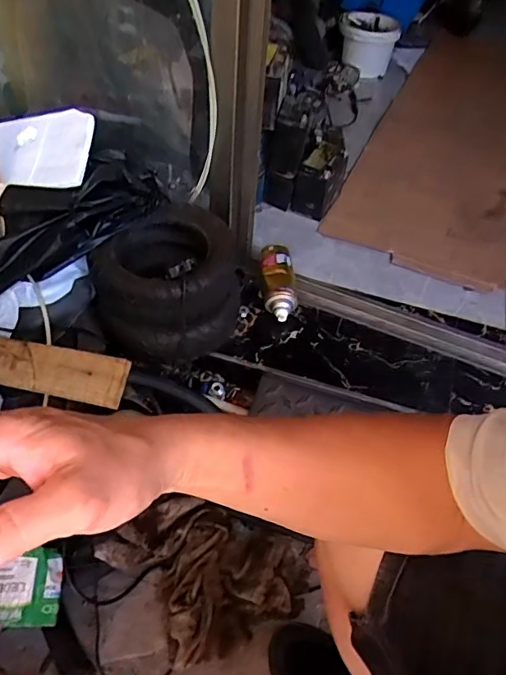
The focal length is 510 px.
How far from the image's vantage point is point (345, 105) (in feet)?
5.472

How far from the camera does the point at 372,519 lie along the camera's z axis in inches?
14.36

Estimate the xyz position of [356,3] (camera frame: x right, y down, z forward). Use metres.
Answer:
(0.372, -1.196, 1.837)

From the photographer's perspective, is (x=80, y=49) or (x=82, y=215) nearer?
(x=82, y=215)

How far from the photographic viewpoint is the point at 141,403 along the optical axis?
940mm

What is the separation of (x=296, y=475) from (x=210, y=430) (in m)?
0.068

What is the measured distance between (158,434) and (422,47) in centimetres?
243.9

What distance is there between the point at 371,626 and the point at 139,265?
748mm

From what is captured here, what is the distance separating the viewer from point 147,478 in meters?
0.287

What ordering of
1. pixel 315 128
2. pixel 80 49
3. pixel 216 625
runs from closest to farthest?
1. pixel 216 625
2. pixel 80 49
3. pixel 315 128

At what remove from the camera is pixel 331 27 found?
1.767 m

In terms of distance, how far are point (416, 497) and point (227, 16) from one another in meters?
0.722

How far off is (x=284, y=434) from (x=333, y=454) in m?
0.038

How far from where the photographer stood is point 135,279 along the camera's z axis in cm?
83.3

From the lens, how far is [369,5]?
1.864 m

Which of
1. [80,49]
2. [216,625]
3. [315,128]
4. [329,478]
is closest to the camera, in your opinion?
[329,478]

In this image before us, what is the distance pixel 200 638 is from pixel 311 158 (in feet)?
3.183

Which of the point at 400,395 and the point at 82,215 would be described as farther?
the point at 400,395

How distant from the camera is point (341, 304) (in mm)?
1058

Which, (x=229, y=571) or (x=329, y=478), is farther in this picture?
(x=229, y=571)

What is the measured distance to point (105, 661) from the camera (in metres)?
0.694

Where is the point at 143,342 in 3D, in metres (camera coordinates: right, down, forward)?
(-0.182, 0.007, 0.849)

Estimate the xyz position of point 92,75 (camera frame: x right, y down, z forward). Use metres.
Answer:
(-0.310, -0.507, 0.991)
